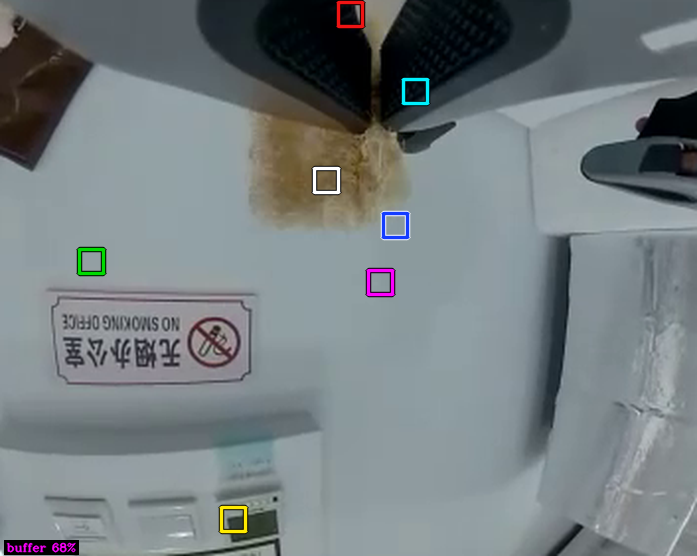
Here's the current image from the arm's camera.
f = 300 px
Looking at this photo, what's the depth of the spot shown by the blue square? The camera is 445 millimeters from the spot shown by the blue square.
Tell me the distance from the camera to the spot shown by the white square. Roughly 117 millimeters.
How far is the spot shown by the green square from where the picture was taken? About 288 millimeters from the camera.
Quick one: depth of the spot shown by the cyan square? Somewhere near 83 millimeters.
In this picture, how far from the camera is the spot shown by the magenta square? Approximately 442 millimeters.
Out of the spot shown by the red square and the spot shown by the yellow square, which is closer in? The spot shown by the red square is closest.
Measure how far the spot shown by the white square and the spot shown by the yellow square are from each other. Looks like 436 millimeters.
